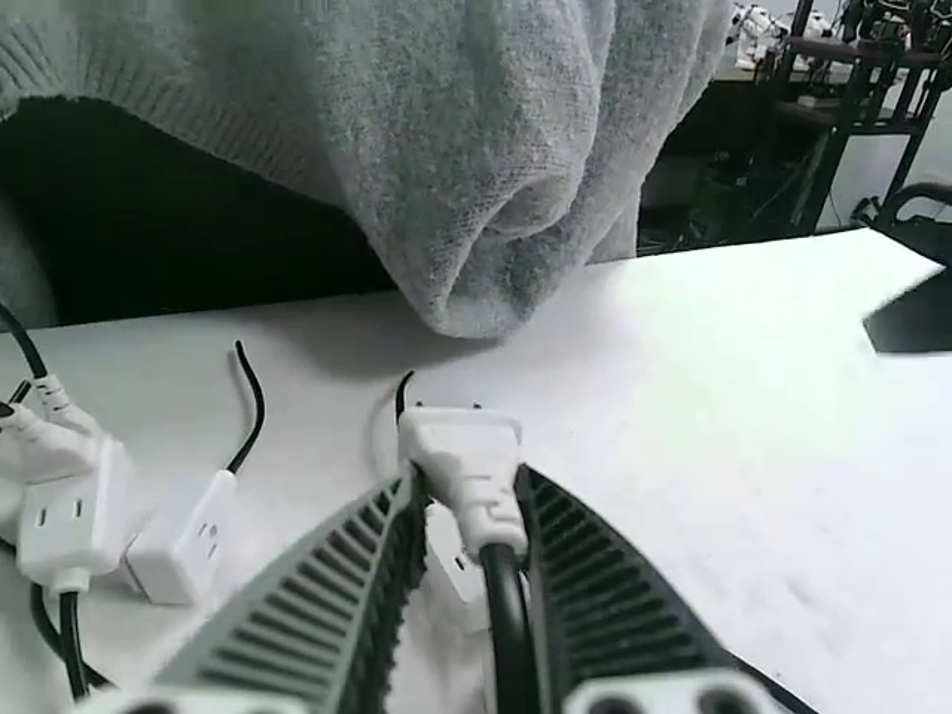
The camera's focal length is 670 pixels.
Input: From the camera, how far is the grey cloth near (x=487, y=134)? Round it.
Output: ~33 centimeters
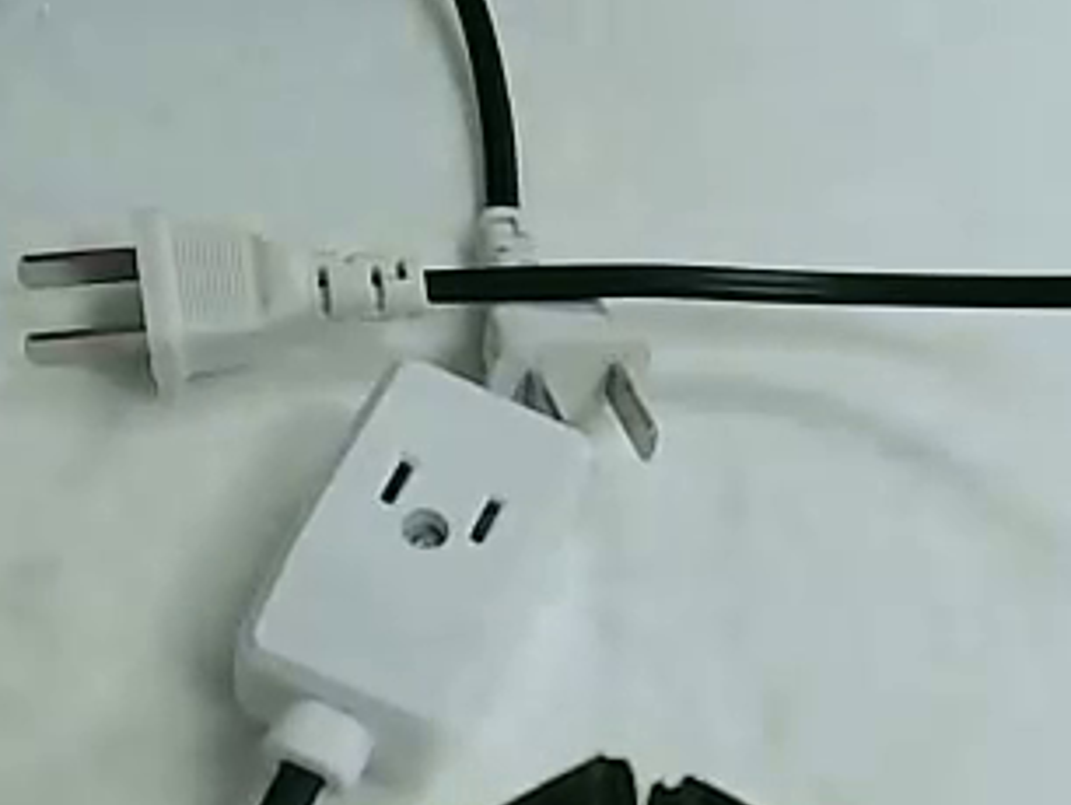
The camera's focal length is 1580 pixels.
Input: From the camera, how far is the plug near (x=400, y=603)? Round it.
Output: ~18 centimeters
